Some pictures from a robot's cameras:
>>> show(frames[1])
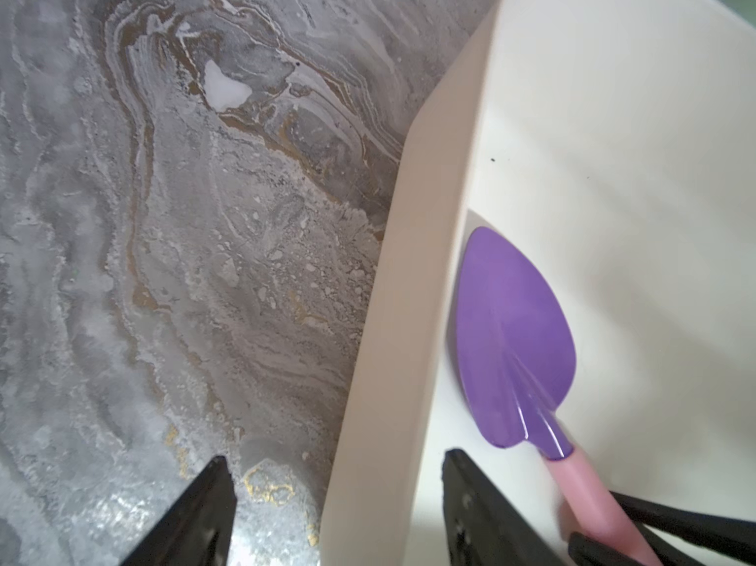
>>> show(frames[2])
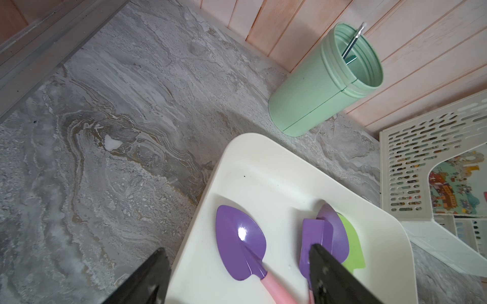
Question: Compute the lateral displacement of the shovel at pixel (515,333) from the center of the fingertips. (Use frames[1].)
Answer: About 8.7 centimeters right.

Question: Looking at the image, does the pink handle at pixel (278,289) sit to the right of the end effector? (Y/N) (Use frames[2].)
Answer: Y

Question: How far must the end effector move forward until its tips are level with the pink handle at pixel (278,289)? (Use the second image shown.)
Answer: Approx. 7.2 centimeters.

